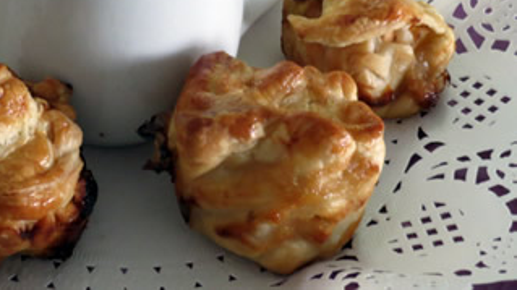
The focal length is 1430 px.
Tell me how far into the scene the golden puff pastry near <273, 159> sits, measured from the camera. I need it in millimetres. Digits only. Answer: 388
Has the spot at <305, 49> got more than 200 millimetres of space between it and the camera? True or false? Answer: True
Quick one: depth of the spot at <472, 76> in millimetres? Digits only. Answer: 465
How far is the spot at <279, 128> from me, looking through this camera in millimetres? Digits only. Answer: 389
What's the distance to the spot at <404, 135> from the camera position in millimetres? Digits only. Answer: 447
